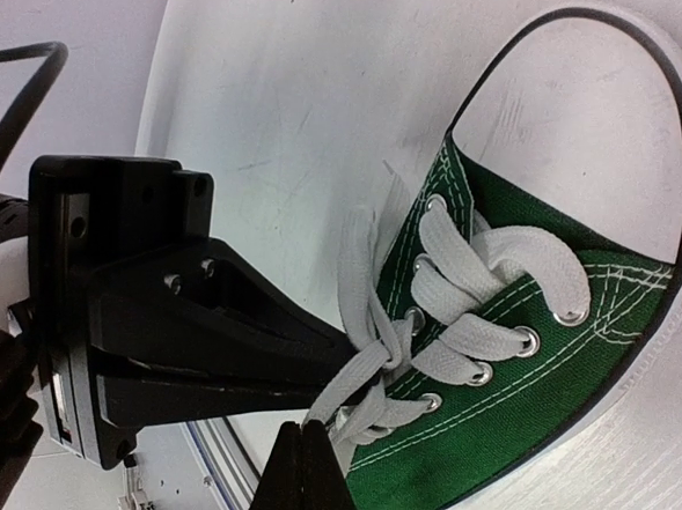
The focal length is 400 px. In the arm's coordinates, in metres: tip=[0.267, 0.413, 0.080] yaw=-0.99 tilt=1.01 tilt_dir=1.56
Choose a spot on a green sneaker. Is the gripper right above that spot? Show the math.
Green sneaker: at (525, 302)
Spot straight below the gripper: (354, 417)
Gap right in the picture ≈ 0.038 m
Gap up in the picture ≈ 0.034 m
Picture right, in the arm's axes = (cos(yaw), sin(yaw)) = (cos(-0.99), sin(-0.99)) = (0.549, -0.836)
Picture up, in the arm's axes = (-sin(yaw), cos(yaw)) = (0.836, 0.549)
Move = gap right × picture right + gap up × picture up = 0.038 × (0.549, -0.836) + 0.034 × (0.836, 0.549) = (0.049, -0.013) m
Target = tip + move = (0.267, 0.413) + (0.049, -0.013) = (0.316, 0.400) m
Length of the move = √(0.049² + (-0.013)²) = 0.051 m
Lined up (within 0.02 m)? 0.051 ≥ 0.02, so no
